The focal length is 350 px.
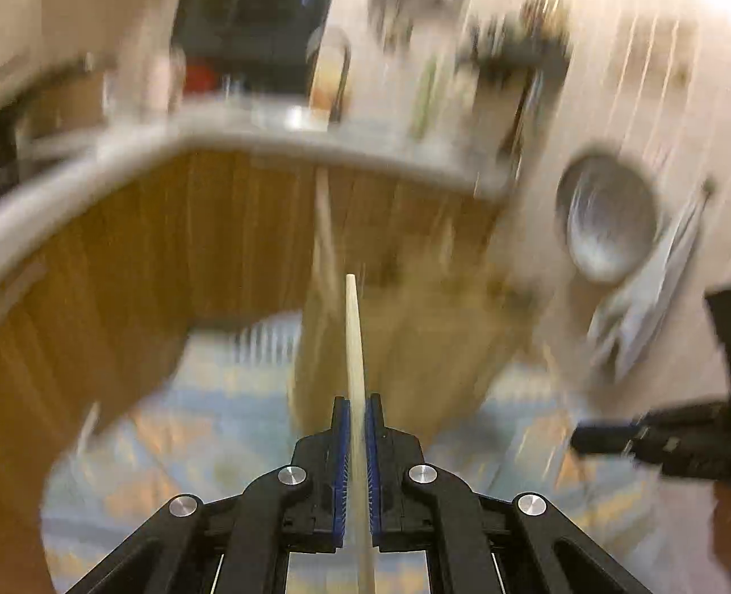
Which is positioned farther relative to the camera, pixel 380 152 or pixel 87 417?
pixel 380 152

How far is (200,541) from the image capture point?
0.191 ft

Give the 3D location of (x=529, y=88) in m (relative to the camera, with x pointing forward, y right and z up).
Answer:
(0.815, 0.480, 0.621)

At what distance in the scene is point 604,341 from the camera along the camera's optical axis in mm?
558

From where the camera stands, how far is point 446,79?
1.335 m

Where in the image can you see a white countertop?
(19,212)

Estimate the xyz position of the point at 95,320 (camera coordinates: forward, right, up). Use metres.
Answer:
(0.551, -0.543, -0.037)

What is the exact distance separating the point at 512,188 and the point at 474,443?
3.220 ft

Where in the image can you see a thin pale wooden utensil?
(354, 343)

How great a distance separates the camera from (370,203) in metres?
1.084

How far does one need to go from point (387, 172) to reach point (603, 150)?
0.632m

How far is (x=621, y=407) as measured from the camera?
1.818 ft

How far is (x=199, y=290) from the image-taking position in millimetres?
1203

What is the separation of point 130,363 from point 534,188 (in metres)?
1.244

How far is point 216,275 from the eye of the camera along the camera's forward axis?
117.8 cm

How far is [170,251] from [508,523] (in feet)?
3.608

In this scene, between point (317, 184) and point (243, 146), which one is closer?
point (243, 146)

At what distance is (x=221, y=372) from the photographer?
305 mm

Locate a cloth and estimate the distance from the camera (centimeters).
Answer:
[644,297], 46.7 centimeters

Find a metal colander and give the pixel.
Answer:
(610, 224)
